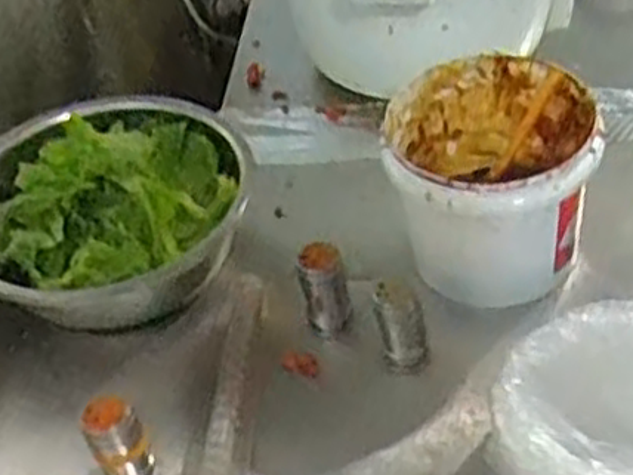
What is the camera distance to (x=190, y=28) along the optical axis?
55.56 inches

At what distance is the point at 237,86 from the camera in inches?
45.77

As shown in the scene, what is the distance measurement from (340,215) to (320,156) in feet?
0.26

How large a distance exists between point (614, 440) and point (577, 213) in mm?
237

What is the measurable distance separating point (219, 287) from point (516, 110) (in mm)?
324

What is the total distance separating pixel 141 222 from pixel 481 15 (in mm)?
383

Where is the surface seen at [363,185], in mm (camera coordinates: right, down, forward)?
(50, -53, 1041)

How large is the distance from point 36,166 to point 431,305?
0.37m

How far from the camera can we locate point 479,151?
38.08 inches

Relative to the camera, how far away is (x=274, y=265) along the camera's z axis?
3.213 ft

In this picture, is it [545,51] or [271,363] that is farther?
[545,51]

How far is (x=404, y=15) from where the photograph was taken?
963mm

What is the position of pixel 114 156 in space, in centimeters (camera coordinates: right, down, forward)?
(-18.1, -7.3, 95.1)

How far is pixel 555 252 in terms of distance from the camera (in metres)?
0.86

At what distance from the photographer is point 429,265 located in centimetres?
88.2

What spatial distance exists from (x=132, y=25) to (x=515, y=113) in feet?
1.90

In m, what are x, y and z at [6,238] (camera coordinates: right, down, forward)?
(-0.269, 0.003, 0.927)

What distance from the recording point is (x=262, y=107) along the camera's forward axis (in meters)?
1.14

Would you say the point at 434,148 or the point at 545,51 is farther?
the point at 545,51

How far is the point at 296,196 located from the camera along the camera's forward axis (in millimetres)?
1018
